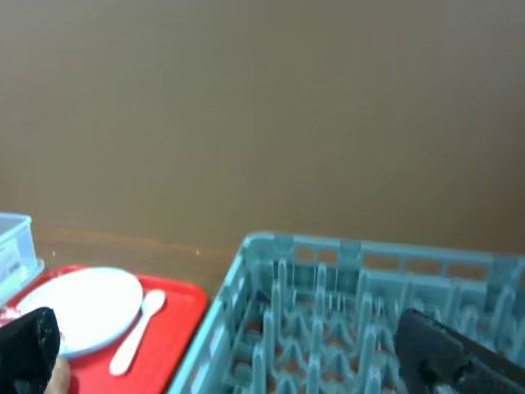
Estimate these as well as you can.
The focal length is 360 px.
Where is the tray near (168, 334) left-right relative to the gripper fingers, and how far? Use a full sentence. I need to move sideways to line up with the tray near (168, 334), and the move is 0.082 m to the left.
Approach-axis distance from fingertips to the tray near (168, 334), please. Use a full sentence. Depth-wise, along the approach, the tray near (168, 334) lies in front of the fingers by 0.290 m.
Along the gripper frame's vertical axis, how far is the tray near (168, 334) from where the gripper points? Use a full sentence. The up/down offset of the tray near (168, 334) from the tool axis, in the end effector's frame, is 0.302 m down.
